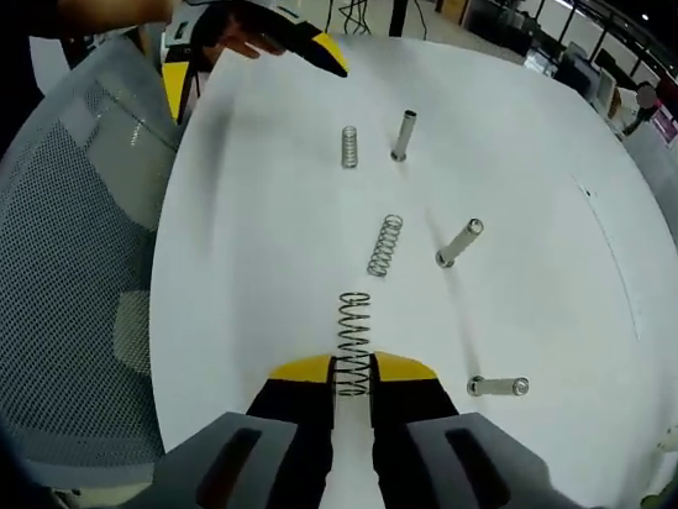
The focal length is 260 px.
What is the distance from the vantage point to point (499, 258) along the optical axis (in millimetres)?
211

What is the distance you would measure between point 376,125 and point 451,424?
298 millimetres

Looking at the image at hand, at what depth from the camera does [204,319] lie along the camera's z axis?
0.177 metres

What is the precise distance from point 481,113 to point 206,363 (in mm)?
461

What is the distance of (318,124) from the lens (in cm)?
27.4

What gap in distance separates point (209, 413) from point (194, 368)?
0.115 ft

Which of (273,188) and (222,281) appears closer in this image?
(222,281)

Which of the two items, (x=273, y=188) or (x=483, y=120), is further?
(x=483, y=120)

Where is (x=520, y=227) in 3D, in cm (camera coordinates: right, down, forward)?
(19.2, -2.6, 22.9)

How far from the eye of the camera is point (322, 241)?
0.210 metres

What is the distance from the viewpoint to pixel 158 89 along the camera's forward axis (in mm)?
235

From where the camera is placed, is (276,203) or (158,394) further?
(276,203)

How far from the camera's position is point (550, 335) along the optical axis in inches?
7.06

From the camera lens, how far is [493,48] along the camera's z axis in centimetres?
273.7

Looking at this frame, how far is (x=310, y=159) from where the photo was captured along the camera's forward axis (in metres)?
0.248

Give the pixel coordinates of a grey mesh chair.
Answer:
(75, 260)

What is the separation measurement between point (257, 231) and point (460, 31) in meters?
5.095

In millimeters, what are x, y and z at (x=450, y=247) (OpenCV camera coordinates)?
(85, -5, 188)
